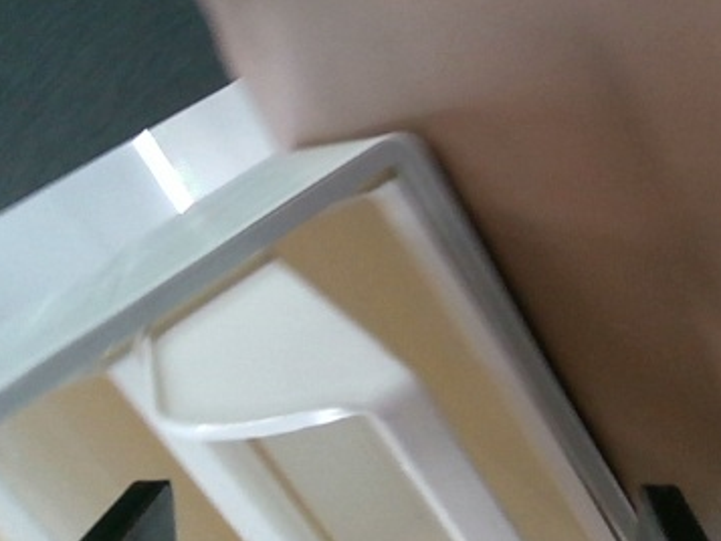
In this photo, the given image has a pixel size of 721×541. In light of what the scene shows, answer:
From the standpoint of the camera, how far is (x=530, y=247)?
1.018 ft

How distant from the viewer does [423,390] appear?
22.8 cm

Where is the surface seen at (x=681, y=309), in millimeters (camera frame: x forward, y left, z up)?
(225, -96, -12)

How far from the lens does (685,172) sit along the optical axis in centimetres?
18.2

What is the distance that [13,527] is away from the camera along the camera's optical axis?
1.066ft

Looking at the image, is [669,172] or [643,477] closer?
[669,172]

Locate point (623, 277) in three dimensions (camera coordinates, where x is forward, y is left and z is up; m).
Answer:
(0.249, -0.086, -0.002)

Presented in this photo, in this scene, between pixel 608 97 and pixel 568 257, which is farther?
pixel 568 257

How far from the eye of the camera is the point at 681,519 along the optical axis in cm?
13.0

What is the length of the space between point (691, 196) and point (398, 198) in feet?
0.574

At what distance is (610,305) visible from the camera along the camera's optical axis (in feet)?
0.889

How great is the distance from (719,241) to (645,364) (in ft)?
0.321

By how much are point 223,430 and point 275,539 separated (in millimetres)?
129

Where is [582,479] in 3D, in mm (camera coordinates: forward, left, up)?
(397, -114, -107)

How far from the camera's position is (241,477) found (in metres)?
0.350

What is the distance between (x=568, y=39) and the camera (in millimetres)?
195

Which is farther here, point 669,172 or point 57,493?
point 57,493

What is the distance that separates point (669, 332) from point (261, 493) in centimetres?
20.3

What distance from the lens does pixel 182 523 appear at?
0.429 m

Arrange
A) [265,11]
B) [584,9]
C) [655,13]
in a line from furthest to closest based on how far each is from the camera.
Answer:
[265,11]
[584,9]
[655,13]

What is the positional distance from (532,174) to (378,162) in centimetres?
8.8

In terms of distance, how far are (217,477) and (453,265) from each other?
0.136 m

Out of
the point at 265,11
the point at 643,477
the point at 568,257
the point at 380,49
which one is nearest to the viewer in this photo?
the point at 568,257
